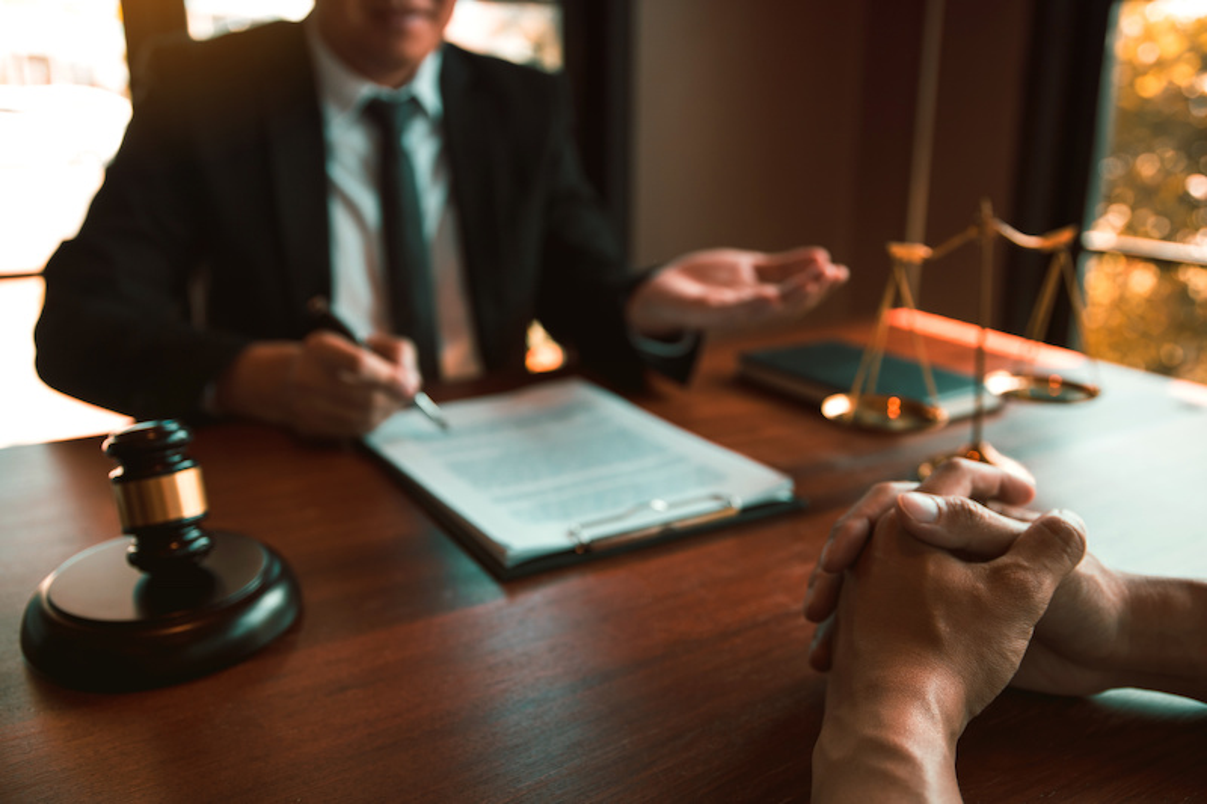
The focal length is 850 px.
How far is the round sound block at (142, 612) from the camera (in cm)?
62.2
